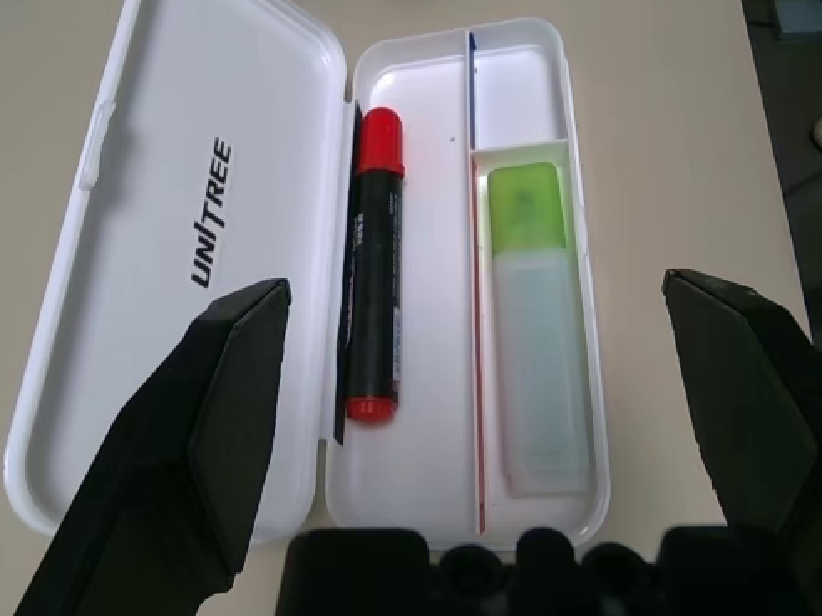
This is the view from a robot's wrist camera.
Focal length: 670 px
The green highlighter at column 536, row 288 has a width of 2.8 centimeters.
The length of the green highlighter at column 536, row 288 is about 11.8 centimeters.
The camera is separated from the green highlighter at column 536, row 288 by 23.2 centimeters.
